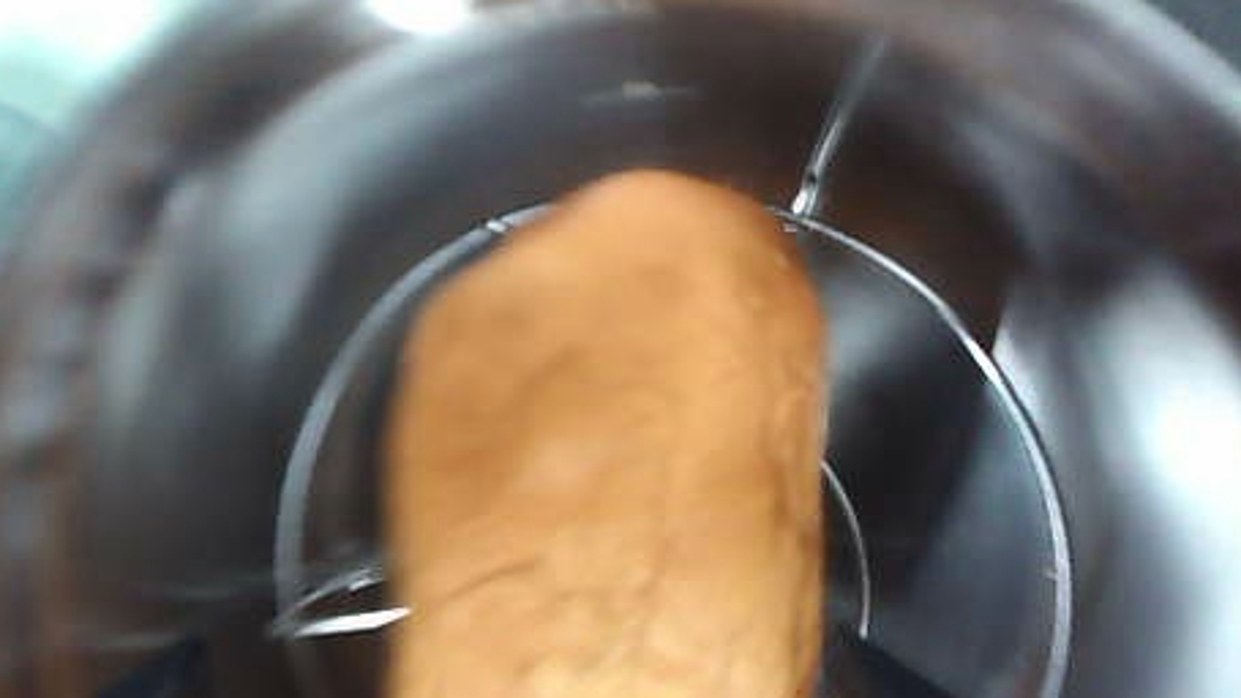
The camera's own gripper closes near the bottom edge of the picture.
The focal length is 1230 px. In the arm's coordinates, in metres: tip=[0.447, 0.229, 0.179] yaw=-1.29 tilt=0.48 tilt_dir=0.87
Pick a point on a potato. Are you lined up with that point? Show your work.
Potato: pixel (601, 565)
Going straight down, the gripper lands at: (543, 658)
Error right in the image ≈ 0.006 m
Error up in the image ≈ 0.010 m
Image right, in the arm's axes = (cos(yaw), sin(yaw)) = (cos(-1.29), sin(-1.29)) = (0.277, -0.961)
Image up, in the arm's axes = (-sin(yaw), cos(yaw)) = (0.961, 0.277)
Move = error right · image right + error up · image up = 0.006 · (0.277, -0.961) + 0.010 · (0.961, 0.277) = (0.011, -0.003) m
Goal = tip + move = (0.447, 0.229) + (0.011, -0.003) = (0.458, 0.226) m
Distance to move = √(0.011² + (-0.003)²) = 0.011 m
Lined up (within 0.02 m)? 0.011 < 0.02, so yes
